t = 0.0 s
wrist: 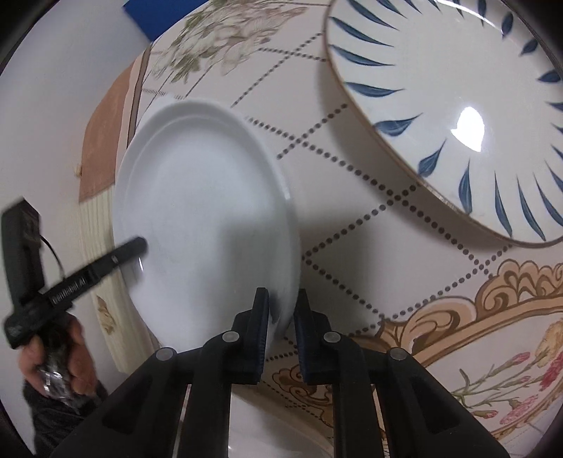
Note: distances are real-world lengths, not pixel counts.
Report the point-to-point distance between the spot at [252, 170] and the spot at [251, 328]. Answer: 0.081 m or so.
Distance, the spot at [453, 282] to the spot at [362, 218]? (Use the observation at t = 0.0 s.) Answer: Straight line: 0.056 m.
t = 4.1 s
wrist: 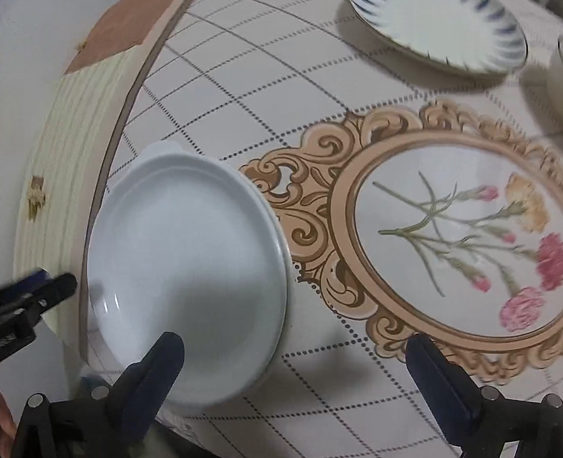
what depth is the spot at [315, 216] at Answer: 0.196 m, roughly.
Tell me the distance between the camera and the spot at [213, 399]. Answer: I'd say 0.161 m.
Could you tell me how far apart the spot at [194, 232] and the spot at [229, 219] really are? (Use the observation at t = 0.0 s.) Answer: It comes to 0.032 m.
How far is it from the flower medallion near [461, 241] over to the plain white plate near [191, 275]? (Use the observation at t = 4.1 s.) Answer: Straight line: 0.204 m.
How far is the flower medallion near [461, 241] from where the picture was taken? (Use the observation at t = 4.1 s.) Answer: Close to 0.164 m.
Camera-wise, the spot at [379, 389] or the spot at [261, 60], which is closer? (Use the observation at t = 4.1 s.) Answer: The spot at [379, 389] is closest.
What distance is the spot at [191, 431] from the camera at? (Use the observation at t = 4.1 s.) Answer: Maybe 0.212 m.
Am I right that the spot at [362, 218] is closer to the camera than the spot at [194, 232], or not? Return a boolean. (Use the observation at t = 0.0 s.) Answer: true
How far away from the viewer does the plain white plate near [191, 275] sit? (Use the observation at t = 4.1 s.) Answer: Depth: 0.195 m.
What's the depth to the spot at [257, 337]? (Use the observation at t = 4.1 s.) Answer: Somewhere near 0.161 m.
